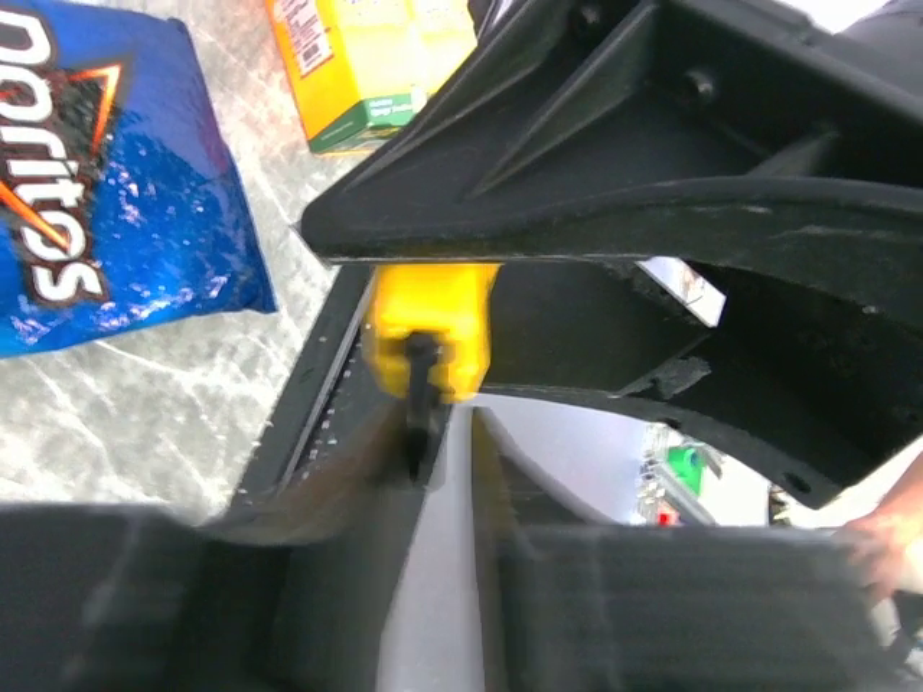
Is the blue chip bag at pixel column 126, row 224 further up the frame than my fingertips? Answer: Yes.
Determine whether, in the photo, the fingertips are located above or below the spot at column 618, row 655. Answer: The fingertips appear above the spot at column 618, row 655 in the photo.
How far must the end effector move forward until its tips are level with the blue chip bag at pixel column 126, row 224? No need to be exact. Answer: The blue chip bag at pixel column 126, row 224: 15 centimeters.
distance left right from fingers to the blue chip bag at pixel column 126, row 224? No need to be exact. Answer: Close to 17 centimeters left.
